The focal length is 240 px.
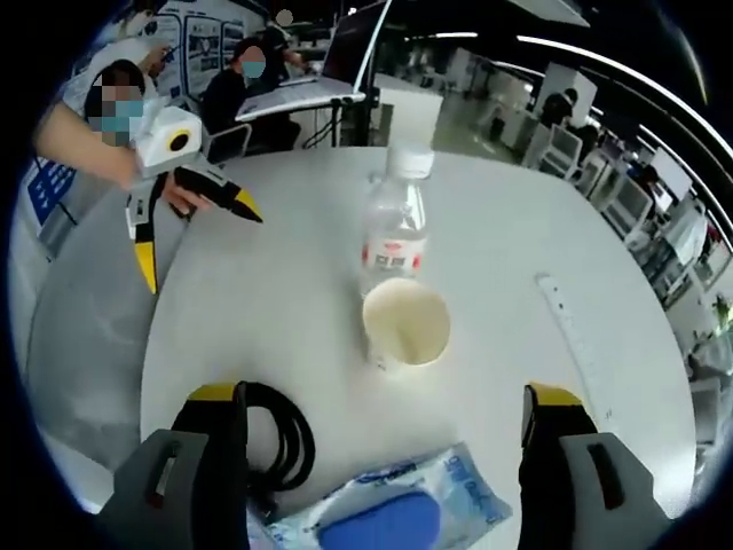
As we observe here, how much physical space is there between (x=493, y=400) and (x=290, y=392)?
20.9cm

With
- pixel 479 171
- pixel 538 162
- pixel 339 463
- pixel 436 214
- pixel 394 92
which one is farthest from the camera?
pixel 538 162

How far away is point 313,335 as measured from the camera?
0.245m

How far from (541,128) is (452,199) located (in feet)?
10.207

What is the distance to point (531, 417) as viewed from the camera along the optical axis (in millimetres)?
74

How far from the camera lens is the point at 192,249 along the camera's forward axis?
0.968 feet

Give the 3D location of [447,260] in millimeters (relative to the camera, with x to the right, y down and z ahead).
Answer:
(93, -27, 335)

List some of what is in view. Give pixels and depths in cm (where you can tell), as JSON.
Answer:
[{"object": "bottle", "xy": [393, 236], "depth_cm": 18.2}, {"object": "wipes pack", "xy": [384, 516]}]

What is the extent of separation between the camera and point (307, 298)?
272mm

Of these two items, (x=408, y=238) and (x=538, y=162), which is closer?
(x=408, y=238)

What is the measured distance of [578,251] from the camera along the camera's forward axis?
16.42 inches

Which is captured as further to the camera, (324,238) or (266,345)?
(324,238)

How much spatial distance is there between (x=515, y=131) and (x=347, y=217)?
4.304 m

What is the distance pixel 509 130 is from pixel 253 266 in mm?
4583

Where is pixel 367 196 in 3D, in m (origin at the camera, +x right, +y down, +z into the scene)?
(-0.026, -0.146, 0.410)

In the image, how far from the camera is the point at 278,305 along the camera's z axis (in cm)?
26.1

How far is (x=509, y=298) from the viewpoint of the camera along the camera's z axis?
307 millimetres

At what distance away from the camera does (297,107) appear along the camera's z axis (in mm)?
367
